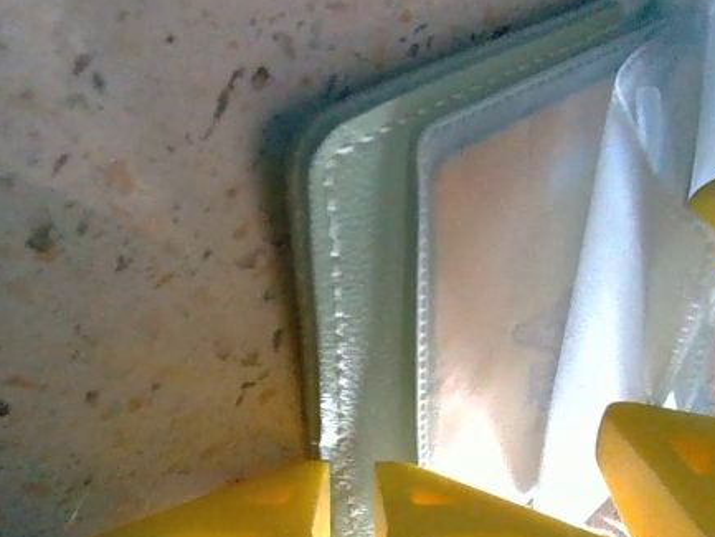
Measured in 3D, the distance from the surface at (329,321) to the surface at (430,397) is 2.8 centimetres.
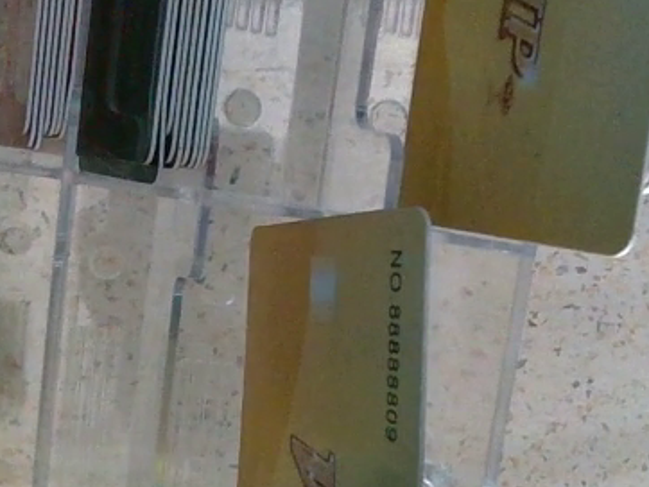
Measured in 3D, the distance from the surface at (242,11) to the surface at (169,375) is 9.8 centimetres.
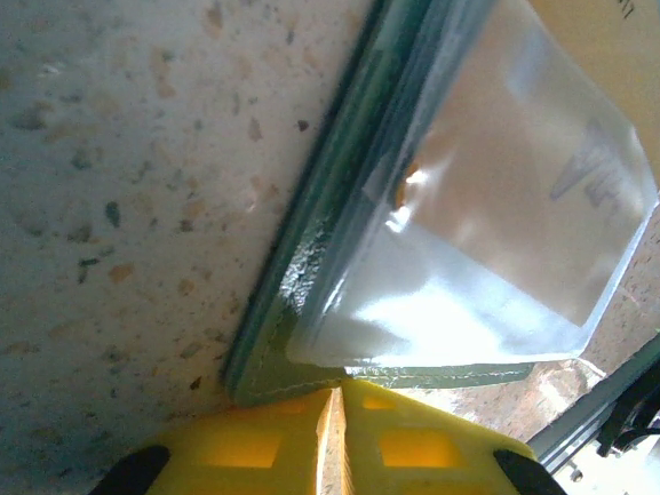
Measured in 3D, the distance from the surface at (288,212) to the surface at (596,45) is 7.3 centimetres.
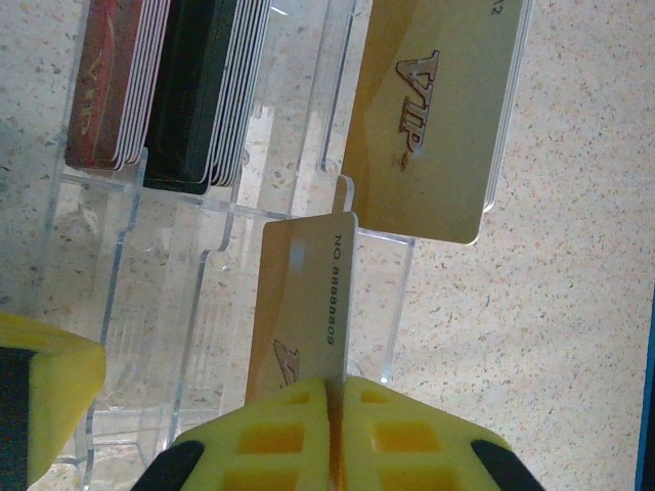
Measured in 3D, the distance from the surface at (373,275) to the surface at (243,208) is 8.2 centimetres.
